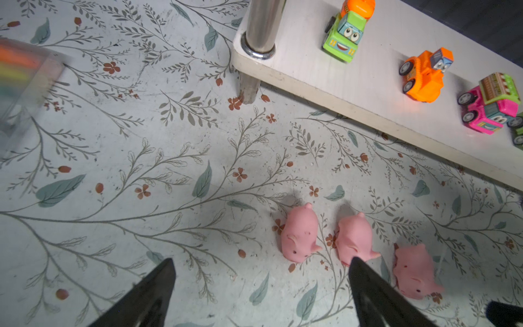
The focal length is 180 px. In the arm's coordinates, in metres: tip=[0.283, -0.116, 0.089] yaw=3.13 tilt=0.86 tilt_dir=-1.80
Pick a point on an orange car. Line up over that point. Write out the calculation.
Orange car: at (422, 69)
Going straight down, the gripper lands at: (238, 257)
Error right in the image ~ 0.160 m
Error up in the image ~ 0.156 m
Image right, in the arm's axes = (cos(yaw), sin(yaw)) = (cos(3.13), sin(3.13)) = (-1.000, 0.012)
Image up, in the arm's axes = (-sin(yaw), cos(yaw)) = (-0.012, -1.000)
Move = error right * image right + error up * image up = 0.160 * (-1.000, 0.012) + 0.156 * (-0.012, -1.000) = (-0.162, -0.154) m
New position = tip + move = (0.283, -0.116) + (-0.162, -0.154) = (0.121, -0.270) m
Length of the move = sqrt((-0.162)**2 + (-0.154)**2) = 0.224 m
Already lined up (within 0.02 m)? 0.224 >= 0.02, so no
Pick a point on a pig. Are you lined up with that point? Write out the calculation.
Pig: at (300, 229)
Going straight down, the gripper lands at: (238, 257)
Error right in the image ~ 0.050 m
Error up in the image ~ 0.021 m
Image right, in the arm's axes = (cos(yaw), sin(yaw)) = (cos(3.13), sin(3.13)) = (-1.000, 0.012)
Image up, in the arm's axes = (-sin(yaw), cos(yaw)) = (-0.012, -1.000)
Move = error right * image right + error up * image up = 0.050 * (-1.000, 0.012) + 0.021 * (-0.012, -1.000) = (-0.050, -0.020) m
New position = tip + move = (0.283, -0.116) + (-0.050, -0.020) = (0.233, -0.136) m
Length of the move = sqrt((-0.050)**2 + (-0.020)**2) = 0.054 m
Lined up (within 0.02 m)? 0.054 >= 0.02, so no
